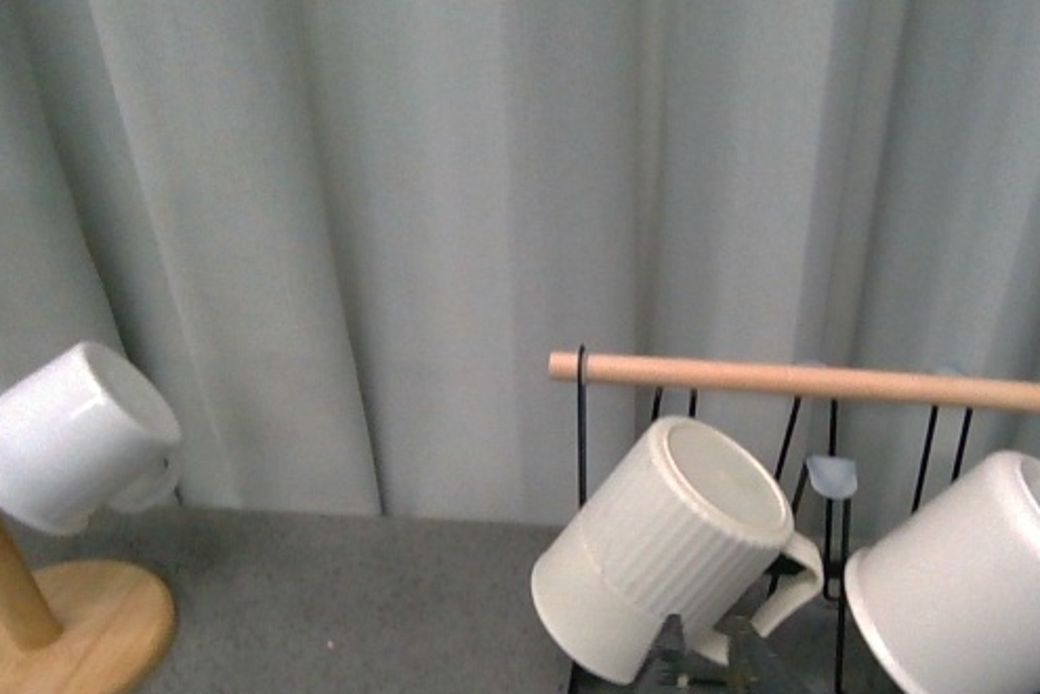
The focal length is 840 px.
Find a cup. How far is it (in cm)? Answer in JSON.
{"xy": [685, 524], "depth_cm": 32.5}
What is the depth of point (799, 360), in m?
0.488
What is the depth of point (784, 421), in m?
0.421
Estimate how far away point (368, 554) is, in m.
0.539
